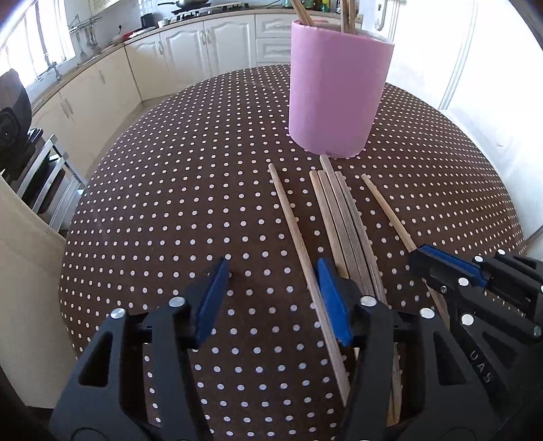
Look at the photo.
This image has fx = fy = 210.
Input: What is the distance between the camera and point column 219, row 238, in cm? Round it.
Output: approx. 14 centimeters
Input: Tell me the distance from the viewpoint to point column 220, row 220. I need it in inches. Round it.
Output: approx. 6 inches
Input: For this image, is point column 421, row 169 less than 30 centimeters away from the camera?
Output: yes
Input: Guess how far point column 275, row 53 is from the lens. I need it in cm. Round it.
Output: approx. 129 centimeters
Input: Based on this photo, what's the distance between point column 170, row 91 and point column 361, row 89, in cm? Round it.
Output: approx. 202 centimeters
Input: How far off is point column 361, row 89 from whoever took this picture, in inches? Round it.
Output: approx. 5 inches
